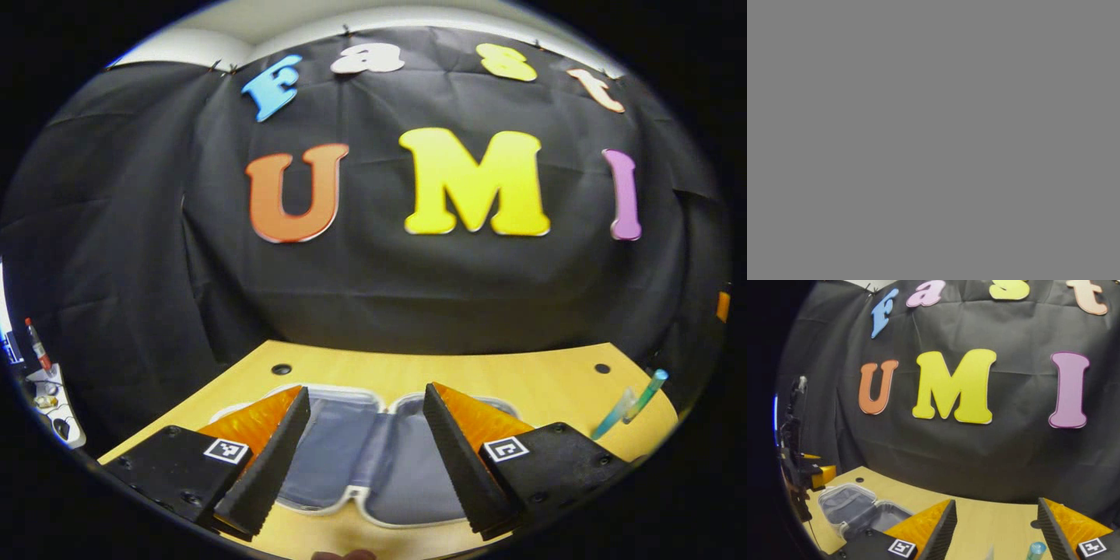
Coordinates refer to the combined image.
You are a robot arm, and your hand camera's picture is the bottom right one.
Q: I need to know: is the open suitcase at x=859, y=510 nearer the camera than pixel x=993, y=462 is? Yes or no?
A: yes
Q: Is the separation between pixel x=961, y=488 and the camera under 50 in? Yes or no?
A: yes
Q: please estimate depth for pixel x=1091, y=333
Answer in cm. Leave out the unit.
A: 50.6
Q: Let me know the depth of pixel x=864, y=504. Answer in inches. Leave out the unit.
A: 25.3
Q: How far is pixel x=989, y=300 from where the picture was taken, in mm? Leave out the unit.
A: 709
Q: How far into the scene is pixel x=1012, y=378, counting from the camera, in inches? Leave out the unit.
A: 26.9
